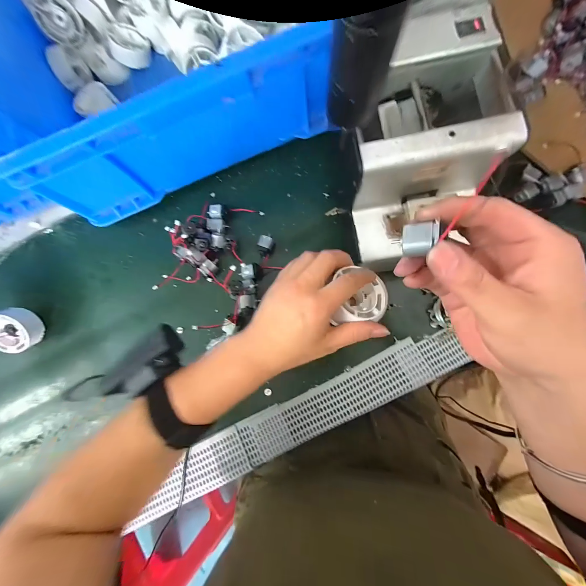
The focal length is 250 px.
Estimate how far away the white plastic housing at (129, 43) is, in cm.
37.0
